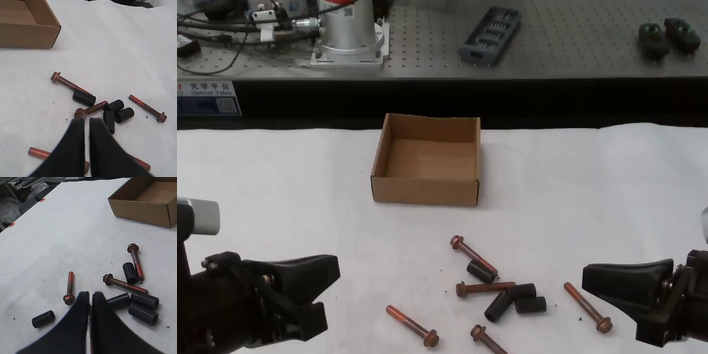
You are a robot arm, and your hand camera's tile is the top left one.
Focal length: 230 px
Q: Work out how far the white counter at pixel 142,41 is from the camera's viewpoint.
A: Depth: 60.9cm.
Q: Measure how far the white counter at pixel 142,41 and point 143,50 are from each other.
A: I get 4.6cm.
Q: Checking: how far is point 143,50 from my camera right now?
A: It's 57.5cm away.
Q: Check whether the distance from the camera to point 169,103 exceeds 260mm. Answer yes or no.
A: yes
